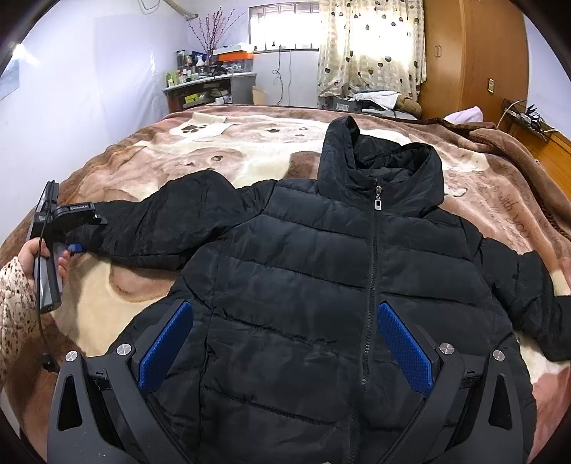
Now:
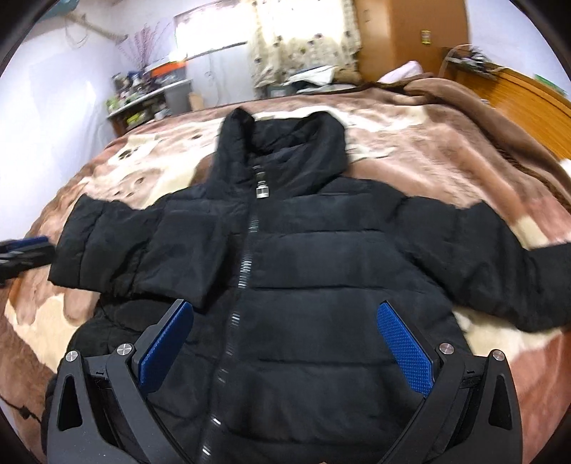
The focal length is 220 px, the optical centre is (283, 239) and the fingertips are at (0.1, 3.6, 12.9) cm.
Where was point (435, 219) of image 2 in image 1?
[505, 259]
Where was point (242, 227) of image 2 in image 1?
[367, 233]
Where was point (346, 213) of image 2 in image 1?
[448, 241]
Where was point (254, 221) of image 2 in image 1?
[378, 230]
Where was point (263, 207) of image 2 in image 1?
[383, 219]
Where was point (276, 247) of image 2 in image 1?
[401, 259]
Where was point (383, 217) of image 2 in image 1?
[472, 250]
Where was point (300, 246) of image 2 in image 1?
[420, 262]
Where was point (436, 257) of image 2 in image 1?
[509, 289]
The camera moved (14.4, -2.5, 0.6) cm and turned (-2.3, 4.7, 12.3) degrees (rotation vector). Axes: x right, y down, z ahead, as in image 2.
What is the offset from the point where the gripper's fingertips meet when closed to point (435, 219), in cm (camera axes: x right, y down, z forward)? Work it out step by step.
Same point in image 1: (505, 259)
Lens distortion: too large to triangulate
Depth ~ 24.2 cm
Right of the camera ~ 20.2 cm
Down from the camera ~ -2.7 cm
From the fingertips = (right, down, depth) - fingertips = (20.2, -2.7, 24.2) - (0.1, 3.6, 12.9) = (20.1, -6.3, 11.3) cm
Would closing now pinch that exact spot? no
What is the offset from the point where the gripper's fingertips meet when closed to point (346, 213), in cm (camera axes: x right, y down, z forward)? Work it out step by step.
Same point in image 1: (448, 241)
Lens distortion: too large to triangulate
Depth ~ 28.4 cm
Right of the camera ~ 8.4 cm
Down from the camera ~ -3.5 cm
From the fingertips = (right, down, depth) - fingertips = (8.4, -3.5, 28.4) - (0.1, 3.6, 12.9) = (8.3, -7.1, 15.5) cm
Would closing now pinch that exact spot? no
